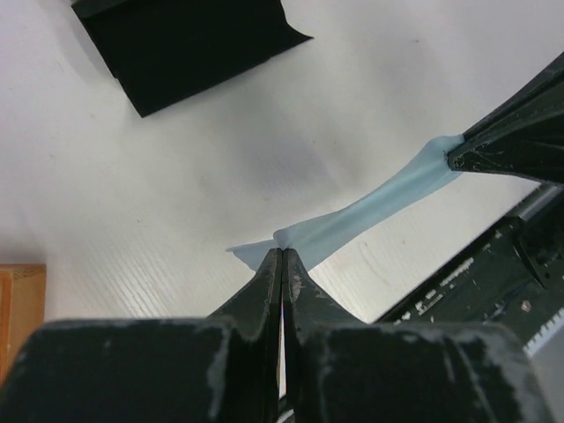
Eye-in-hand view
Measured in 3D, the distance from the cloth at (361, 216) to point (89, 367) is 15.0 cm.
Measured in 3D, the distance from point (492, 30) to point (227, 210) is 35.4 cm.
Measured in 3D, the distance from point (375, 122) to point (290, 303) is 28.5 cm.
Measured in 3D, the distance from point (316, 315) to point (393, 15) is 36.4 cm.
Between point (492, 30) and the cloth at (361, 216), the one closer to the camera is the cloth at (361, 216).
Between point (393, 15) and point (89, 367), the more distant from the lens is point (393, 15).
